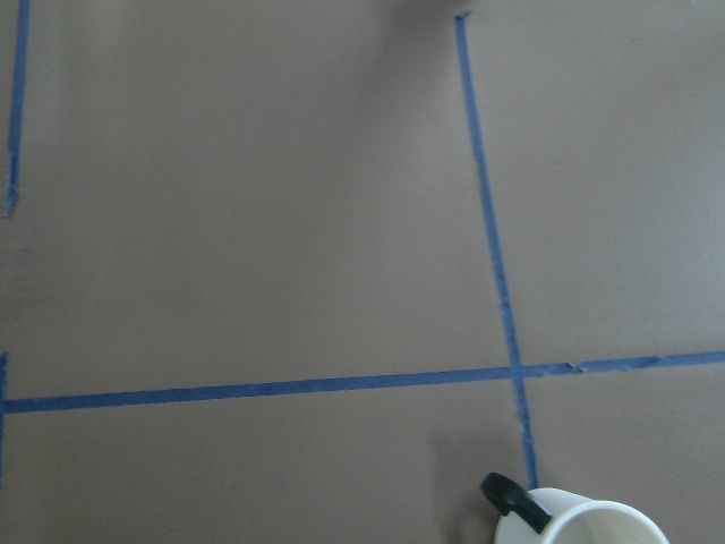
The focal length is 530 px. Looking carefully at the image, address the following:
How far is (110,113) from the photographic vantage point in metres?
0.448

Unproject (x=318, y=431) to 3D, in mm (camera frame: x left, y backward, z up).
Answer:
(34, -408, -122)

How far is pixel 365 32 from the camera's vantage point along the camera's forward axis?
494 mm

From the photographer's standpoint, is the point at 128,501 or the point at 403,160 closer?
the point at 128,501

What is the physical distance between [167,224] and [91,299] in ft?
0.270

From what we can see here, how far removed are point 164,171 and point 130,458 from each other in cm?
22.9

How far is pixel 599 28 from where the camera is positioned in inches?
20.75

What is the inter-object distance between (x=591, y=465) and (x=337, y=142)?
345 millimetres

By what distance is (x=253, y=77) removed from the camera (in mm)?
471

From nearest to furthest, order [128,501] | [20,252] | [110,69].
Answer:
[128,501] → [20,252] → [110,69]

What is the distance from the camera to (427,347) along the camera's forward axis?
1.421 ft

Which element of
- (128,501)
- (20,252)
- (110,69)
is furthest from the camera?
(110,69)

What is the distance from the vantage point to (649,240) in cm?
47.9

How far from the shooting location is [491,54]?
505mm

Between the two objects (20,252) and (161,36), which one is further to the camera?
(161,36)

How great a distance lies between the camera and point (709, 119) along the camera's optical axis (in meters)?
0.517

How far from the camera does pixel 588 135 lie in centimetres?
49.7

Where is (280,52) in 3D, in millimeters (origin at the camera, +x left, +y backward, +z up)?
(75, -479, 202)

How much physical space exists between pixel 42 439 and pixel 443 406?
303 millimetres

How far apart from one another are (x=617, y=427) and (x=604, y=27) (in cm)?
38.8

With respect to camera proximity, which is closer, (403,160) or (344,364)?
(344,364)

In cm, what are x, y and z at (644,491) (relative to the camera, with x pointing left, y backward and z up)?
(-22.9, -42.7, -17.7)

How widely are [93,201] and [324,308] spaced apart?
8.20 inches
